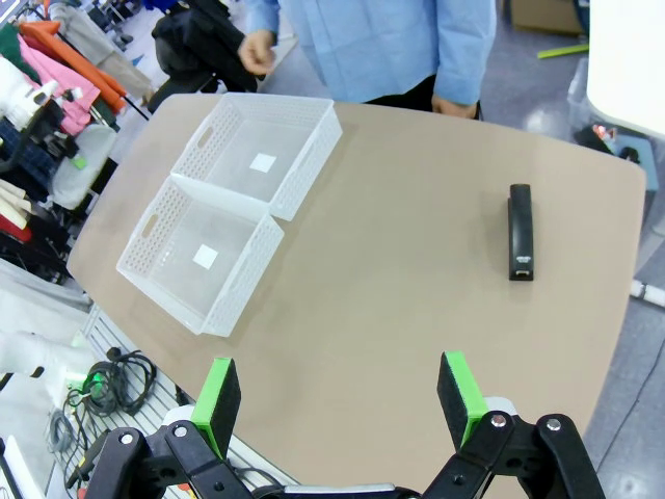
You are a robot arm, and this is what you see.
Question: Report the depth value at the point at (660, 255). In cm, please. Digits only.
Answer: 106.1

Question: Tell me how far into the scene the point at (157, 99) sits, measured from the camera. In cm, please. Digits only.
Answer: 210.9

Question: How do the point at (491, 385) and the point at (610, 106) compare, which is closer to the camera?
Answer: point at (491, 385)

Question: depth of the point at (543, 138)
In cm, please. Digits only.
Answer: 49.2

